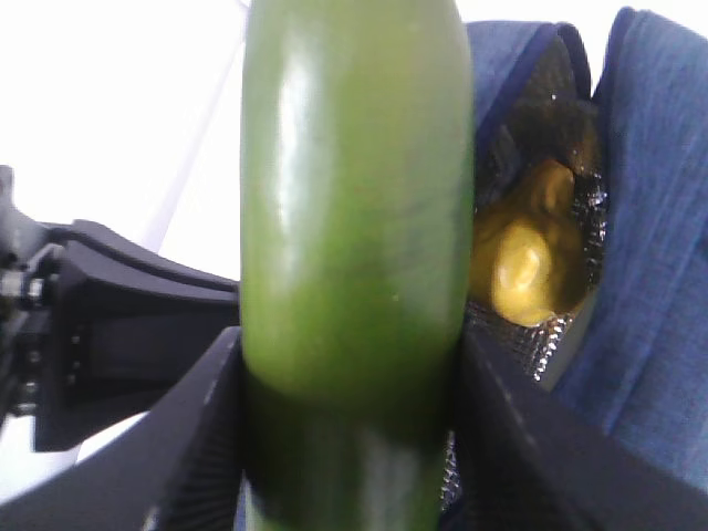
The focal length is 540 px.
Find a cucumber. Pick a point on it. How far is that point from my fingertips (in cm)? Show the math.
Where the fingertips would meet: at (351, 359), depth ≈ 12.1 cm
Cucumber: at (357, 104), depth ≈ 8.2 cm
Forward = object depth − fingertip depth = 8.2 − 12.1 = -3.9 cm
Right of the fingertips ≈ 0.1 cm
Down from the fingertips ≈ -4.7 cm
Straight-line distance = √(forward² + right² + down²) = √((-3.9)² + 0.1² + (-4.7)²) = 6.1 cm
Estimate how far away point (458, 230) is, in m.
0.095
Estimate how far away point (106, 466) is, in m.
0.069
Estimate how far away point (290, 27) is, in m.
0.083
